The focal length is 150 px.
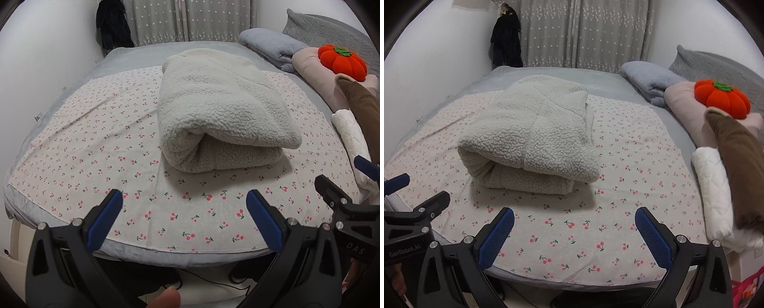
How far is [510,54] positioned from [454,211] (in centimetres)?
231.0

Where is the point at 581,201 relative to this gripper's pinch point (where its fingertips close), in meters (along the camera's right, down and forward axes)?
(0.011, 0.026, 0.121)

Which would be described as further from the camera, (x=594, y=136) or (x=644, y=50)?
(x=644, y=50)

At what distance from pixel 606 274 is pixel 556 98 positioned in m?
0.341

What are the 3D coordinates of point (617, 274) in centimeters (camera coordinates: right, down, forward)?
(6.1, 15.5, 15.8)

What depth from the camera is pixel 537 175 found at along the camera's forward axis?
9.49 inches

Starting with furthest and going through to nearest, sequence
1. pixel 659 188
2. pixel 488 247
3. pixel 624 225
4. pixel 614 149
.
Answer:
1. pixel 614 149
2. pixel 659 188
3. pixel 624 225
4. pixel 488 247

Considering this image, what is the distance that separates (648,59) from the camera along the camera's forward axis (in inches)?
65.41

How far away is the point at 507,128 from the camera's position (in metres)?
0.200

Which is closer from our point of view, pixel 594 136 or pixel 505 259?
pixel 505 259

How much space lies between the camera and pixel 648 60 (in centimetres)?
166.2

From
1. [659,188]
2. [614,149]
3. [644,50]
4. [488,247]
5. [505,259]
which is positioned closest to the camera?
[488,247]

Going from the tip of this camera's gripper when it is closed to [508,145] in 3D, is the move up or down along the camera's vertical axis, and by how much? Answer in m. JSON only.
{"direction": "up", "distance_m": 0.067}

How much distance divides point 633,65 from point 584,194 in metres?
1.163

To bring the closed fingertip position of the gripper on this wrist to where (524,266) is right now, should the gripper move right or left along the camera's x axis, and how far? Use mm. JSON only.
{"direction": "left", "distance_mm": 70}

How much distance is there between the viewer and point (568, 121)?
9.52 inches

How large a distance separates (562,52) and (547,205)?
2275 mm

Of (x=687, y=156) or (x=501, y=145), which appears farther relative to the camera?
(x=687, y=156)

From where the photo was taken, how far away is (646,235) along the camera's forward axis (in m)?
0.090

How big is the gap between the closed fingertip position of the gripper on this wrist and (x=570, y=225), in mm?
103

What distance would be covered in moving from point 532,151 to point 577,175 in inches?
2.98

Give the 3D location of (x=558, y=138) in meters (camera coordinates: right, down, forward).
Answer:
(-0.024, -0.041, 0.223)

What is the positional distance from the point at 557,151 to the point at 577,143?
0.034m

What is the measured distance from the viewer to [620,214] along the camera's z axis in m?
0.233

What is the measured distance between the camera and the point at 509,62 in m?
1.655

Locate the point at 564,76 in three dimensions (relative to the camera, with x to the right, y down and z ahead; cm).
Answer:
(-6.8, -66.2, 92.8)

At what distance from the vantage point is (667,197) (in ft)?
0.890
